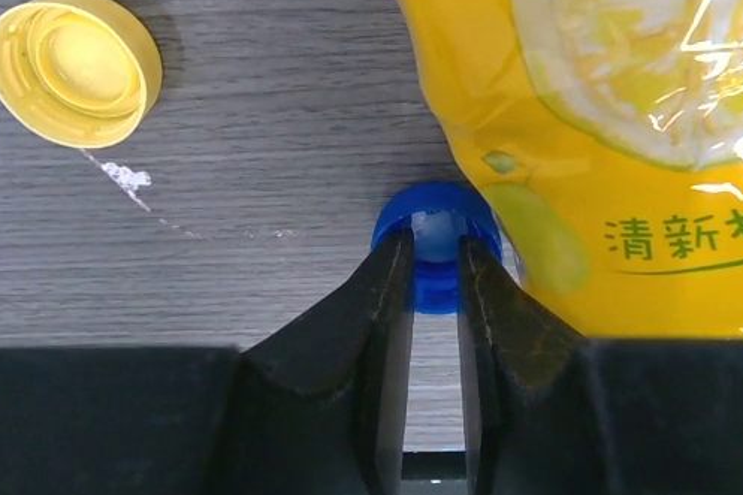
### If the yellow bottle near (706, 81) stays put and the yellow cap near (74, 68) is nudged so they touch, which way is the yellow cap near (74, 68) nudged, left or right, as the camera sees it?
right

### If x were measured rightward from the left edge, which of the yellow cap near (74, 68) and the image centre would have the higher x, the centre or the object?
the centre

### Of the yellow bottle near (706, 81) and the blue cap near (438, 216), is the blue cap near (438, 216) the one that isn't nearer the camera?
yes

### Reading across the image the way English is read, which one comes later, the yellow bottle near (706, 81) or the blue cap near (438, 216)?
the yellow bottle

